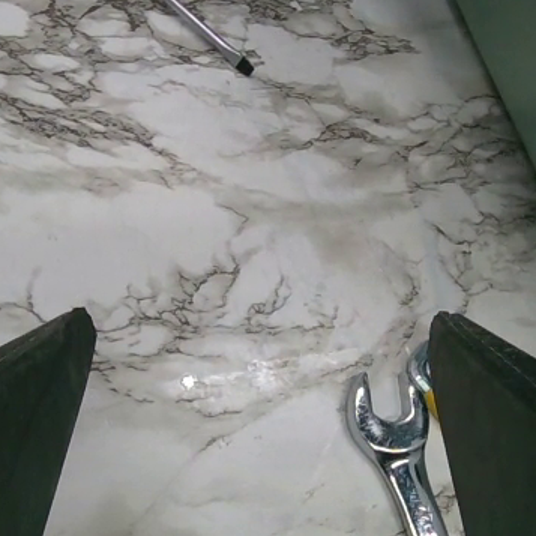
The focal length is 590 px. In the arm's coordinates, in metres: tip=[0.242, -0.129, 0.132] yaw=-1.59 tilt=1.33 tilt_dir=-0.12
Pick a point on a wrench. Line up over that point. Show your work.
Wrench: at (392, 443)
Going straight down, the gripper lands at: (162, 409)
Error right in the image ≈ 0.108 m
Error up in the image ≈ -0.009 m
Image right, in the arm's axes = (cos(yaw), sin(yaw)) = (cos(-1.59), sin(-1.59)) = (-0.019, -1.000)
Image up, in the arm's axes = (-sin(yaw), cos(yaw)) = (1.000, -0.019)
Move = error right × image right + error up × image up = 0.108 × (-0.019, -1.000) + (-0.009) × (1.000, -0.019) = (-0.011, -0.108) m
Target = tip + move = (0.242, -0.129) + (-0.011, -0.108) = (0.231, -0.237) m
Length of the move = √((-0.011)² + (-0.108)²) = 0.109 m
Lined up before moving (within 0.02 m)? 0.109 ≥ 0.02, so no
